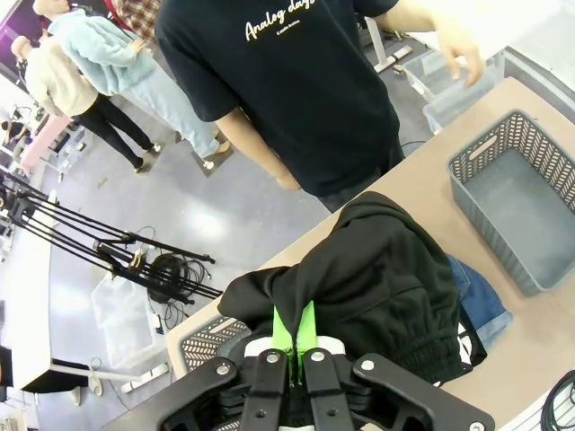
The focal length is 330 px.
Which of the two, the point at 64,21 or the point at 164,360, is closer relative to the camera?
the point at 64,21

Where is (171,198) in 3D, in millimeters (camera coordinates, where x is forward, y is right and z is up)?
(2455, -911, 147)

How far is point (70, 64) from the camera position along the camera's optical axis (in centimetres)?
180.0

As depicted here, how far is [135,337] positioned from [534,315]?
7.307 ft

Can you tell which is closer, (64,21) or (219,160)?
(64,21)

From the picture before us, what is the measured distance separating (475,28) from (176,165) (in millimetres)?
2379

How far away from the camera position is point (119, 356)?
193.7cm

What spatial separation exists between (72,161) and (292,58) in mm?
4582

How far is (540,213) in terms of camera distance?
52.0 cm

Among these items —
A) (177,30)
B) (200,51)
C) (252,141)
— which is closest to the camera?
(177,30)

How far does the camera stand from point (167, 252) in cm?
225.6

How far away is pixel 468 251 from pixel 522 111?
0.30 metres

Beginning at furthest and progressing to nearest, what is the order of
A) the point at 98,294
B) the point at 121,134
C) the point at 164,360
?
the point at 121,134 > the point at 98,294 > the point at 164,360

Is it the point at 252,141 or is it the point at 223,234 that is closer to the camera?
the point at 252,141

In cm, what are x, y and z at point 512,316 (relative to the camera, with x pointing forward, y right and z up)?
(47.8, 41.6, -18.3)

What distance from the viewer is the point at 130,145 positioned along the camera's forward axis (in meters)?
3.11

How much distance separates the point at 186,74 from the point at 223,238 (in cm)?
154.9

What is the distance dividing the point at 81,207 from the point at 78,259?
0.70 m

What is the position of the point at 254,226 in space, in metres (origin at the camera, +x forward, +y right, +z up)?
(1.964, -0.194, -0.056)

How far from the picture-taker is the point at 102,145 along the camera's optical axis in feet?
11.78

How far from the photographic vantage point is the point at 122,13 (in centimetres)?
151.8

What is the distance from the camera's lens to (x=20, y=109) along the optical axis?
336.8 cm

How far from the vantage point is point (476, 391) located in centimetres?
46.3
